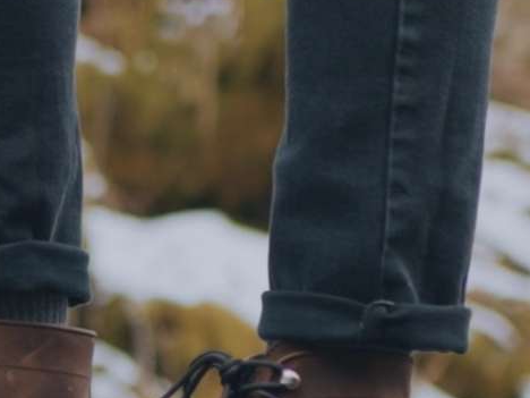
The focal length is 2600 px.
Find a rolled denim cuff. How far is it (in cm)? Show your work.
Position in the image: (364, 323)
Opposite edges: (262, 315), (466, 330)
Size in the image = sqrt((466 - 262)**2 + (330 - 315)**2) = 205 px
Physical size ~ 11.4 cm
Distance = focal length * physical size / size in the image = 2600 * 11.4 / 205 = 144.6 cm
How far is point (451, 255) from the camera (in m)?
1.456
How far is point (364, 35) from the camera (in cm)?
142.3
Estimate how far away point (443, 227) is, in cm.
145.2
